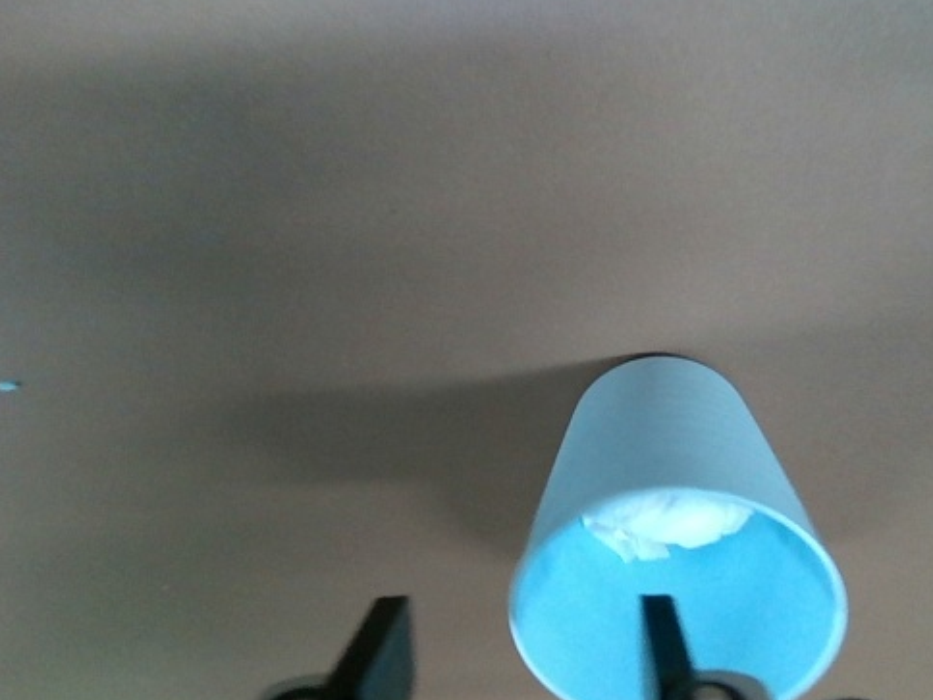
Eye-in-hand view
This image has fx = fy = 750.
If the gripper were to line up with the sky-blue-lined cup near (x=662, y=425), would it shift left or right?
Right
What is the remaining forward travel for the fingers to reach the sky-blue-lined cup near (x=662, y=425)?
Approx. 3.2 centimetres
